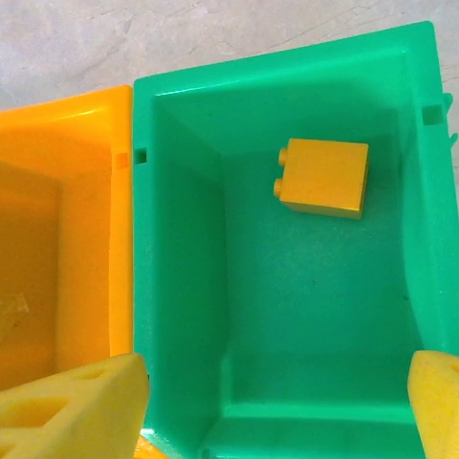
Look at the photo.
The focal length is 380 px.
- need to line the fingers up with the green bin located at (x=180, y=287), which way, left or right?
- left
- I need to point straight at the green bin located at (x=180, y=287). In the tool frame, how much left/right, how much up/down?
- 4.2 cm to the left, then 2.3 cm down
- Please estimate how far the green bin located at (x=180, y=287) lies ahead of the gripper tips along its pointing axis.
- approximately 6.9 cm
